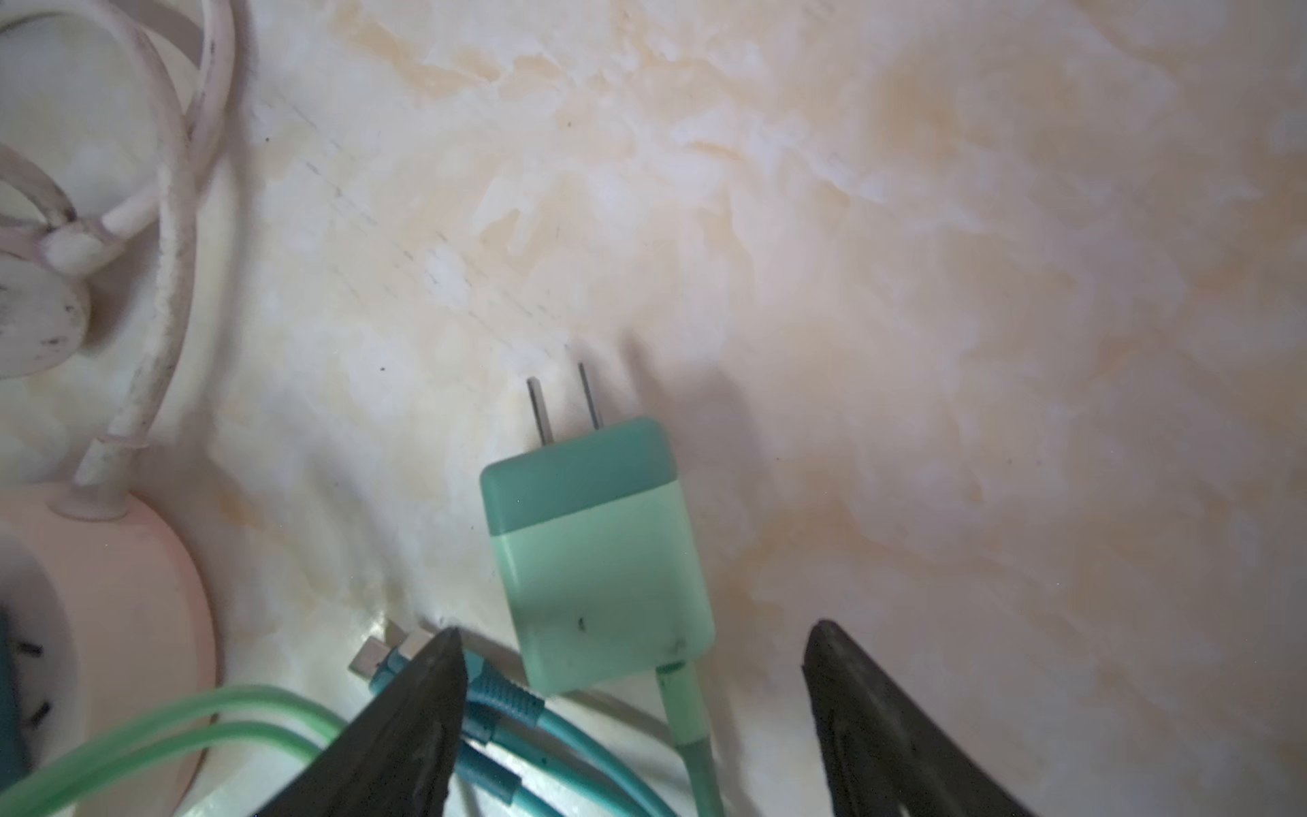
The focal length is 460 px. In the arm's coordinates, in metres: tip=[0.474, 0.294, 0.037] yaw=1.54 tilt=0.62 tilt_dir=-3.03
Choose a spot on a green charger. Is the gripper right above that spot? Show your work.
Green charger: at (587, 520)
Spot straight below the gripper: (629, 649)
Gap right in the image ≈ -0.008 m
Gap up in the image ≈ 0.025 m
Image right, in the arm's axes = (cos(yaw), sin(yaw)) = (cos(1.54), sin(1.54)) = (0.031, 1.000)
Image up, in the arm's axes = (-sin(yaw), cos(yaw)) = (-1.000, 0.031)
Move = gap right * image right + gap up * image up = -0.008 * (0.031, 1.000) + 0.025 * (-1.000, 0.031) = (-0.025, -0.007) m
New position = tip + move = (0.474, 0.294) + (-0.025, -0.007) = (0.449, 0.287) m
Distance to move = sqrt((-0.025)^2 + (-0.007)^2) = 0.026 m
Lined up (within 0.02 m)? 0.026 >= 0.02, so no
